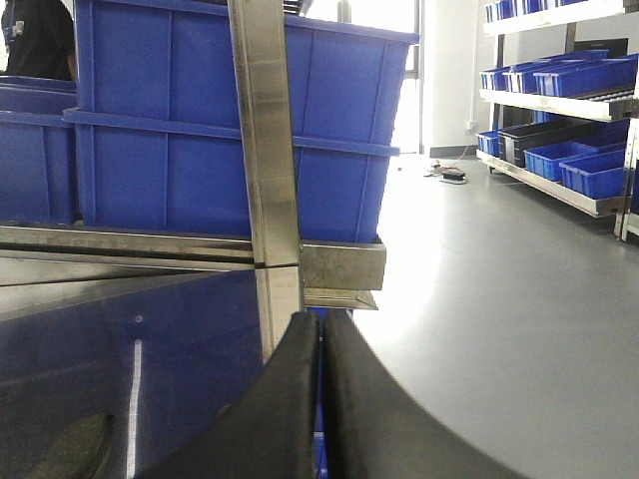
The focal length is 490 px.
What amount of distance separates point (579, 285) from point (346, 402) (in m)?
2.660

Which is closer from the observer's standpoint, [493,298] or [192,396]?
[192,396]

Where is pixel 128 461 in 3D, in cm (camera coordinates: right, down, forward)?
(-13.0, 16.2, 34.0)

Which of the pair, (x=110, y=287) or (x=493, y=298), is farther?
(x=493, y=298)

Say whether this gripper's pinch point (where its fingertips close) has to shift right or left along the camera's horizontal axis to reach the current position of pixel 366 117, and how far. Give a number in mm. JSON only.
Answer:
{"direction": "right", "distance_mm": 69}

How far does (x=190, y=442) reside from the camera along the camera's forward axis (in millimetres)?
66

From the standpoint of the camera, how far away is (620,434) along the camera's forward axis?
4.836ft

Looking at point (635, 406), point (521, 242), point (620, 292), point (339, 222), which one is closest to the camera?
point (339, 222)

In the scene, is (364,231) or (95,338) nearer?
(95,338)

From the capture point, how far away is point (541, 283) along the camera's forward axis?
2.456 metres

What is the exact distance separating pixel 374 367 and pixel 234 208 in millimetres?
663

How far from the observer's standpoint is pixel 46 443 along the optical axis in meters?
0.361

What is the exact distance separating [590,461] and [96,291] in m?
1.413

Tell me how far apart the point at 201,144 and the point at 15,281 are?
11.90 inches

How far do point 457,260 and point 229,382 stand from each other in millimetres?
2512

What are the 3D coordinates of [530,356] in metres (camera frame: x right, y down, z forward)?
(0.799, 0.499, 1.879)

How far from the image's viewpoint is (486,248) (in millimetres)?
2907

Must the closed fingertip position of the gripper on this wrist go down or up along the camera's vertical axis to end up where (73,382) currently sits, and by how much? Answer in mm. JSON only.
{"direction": "down", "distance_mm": 107}

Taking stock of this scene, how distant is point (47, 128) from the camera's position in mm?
715

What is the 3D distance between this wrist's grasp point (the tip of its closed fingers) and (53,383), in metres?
0.402

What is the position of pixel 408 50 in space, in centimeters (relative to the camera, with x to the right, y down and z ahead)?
(12.5, -24.4, 69.0)

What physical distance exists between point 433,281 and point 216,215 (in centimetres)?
197.7

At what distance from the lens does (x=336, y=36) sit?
667 mm

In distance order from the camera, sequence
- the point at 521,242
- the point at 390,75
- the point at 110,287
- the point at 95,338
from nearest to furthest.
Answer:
the point at 95,338, the point at 110,287, the point at 390,75, the point at 521,242

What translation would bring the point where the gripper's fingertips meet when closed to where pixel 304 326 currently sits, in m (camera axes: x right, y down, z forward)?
(-0.003, -0.008, -0.014)

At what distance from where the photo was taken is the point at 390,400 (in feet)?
0.256

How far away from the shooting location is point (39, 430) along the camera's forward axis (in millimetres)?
374
